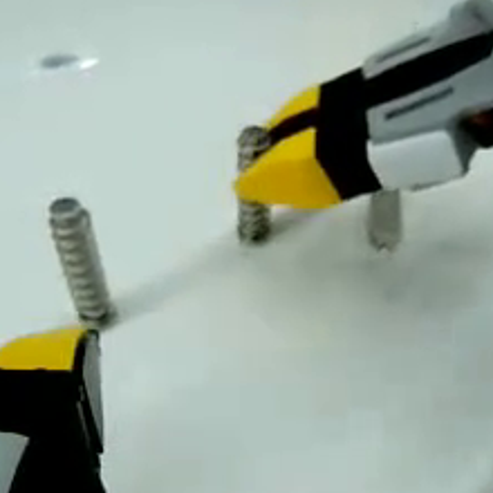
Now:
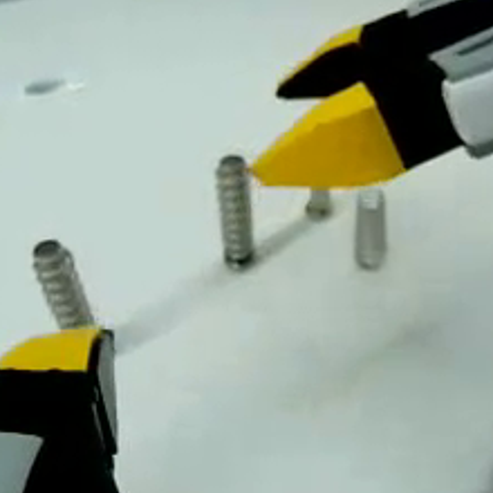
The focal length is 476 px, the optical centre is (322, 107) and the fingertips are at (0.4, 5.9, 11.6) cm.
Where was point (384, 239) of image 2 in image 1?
[399, 222]
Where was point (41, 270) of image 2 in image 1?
[56, 226]
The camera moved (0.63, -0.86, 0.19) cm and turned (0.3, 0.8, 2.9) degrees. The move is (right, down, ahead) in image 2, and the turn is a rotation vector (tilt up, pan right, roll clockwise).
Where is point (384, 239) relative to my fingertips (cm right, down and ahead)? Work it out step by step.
In image 1: (399, 222)
Lens distortion: too large to triangulate
Estimated depth ≈ 23.5 cm
Right of the camera ≈ 3.2 cm
Down from the camera ≈ 6.7 cm
From the fingertips = (right, down, depth) − fingertips = (3.2, 6.7, 23.5) − (0.4, 5.9, 11.6) = (2.8, 0.8, 11.9) cm
Between the fingers? no
